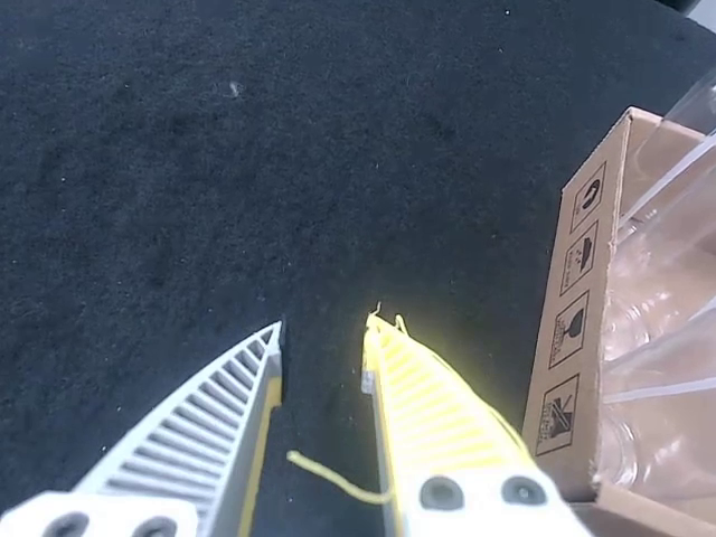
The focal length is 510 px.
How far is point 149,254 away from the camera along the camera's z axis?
0.673ft

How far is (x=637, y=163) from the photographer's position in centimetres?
20.8

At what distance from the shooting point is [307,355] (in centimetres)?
19.2

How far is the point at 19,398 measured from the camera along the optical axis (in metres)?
0.171

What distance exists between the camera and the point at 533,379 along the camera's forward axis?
7.71 inches

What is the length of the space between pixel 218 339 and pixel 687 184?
0.637ft

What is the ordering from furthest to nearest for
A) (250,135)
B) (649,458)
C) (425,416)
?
(250,135) → (649,458) → (425,416)

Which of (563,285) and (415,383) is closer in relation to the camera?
(415,383)

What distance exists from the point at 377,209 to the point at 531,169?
0.280ft

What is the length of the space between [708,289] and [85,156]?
28.6 centimetres

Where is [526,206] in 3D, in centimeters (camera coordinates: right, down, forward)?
(8.6, -2.7, 24.2)

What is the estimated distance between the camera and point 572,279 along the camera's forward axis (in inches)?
7.70

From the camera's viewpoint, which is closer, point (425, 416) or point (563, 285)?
point (425, 416)

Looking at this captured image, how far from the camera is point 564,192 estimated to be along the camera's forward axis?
0.247 m

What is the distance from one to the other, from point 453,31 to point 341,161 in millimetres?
126

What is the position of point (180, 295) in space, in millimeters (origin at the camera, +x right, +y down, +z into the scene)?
(-64, 13, 198)

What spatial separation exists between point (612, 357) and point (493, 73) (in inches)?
6.64

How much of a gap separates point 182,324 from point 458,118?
17.3 cm

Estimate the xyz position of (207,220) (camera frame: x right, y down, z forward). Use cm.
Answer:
(-5.9, -1.8, 21.6)

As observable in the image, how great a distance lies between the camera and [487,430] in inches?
3.58

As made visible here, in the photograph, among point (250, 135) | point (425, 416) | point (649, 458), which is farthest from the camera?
point (250, 135)

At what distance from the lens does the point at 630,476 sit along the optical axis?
0.182m
